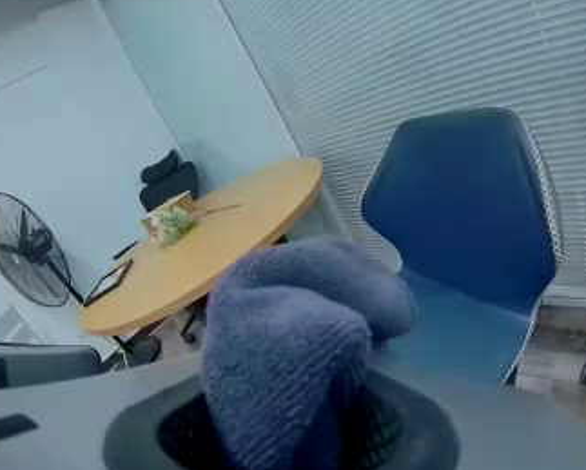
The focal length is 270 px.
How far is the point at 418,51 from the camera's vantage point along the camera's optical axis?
1.920 ft

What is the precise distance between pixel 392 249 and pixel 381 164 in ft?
1.989

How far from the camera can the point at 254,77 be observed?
0.989 metres

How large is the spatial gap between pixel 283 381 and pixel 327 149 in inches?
40.16

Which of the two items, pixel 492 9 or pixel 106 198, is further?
pixel 106 198

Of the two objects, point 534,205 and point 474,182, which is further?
point 474,182

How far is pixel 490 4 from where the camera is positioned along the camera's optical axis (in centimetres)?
40.5

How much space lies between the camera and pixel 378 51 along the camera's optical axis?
0.652 metres

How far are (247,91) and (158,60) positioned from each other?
777mm

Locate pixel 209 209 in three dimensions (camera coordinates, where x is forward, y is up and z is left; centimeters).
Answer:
(100.4, 9.2, 31.5)

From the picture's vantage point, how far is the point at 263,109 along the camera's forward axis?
1.075 meters

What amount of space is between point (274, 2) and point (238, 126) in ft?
2.045

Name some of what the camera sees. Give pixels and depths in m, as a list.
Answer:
- cloth (291, 336): 0.071 m

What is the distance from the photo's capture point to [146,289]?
0.632 metres

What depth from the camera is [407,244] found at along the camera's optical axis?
635 mm

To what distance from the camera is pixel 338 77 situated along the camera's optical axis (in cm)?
78.2

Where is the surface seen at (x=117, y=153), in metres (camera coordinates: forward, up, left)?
(1.685, 0.551, 1.251)

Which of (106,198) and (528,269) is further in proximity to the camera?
(106,198)
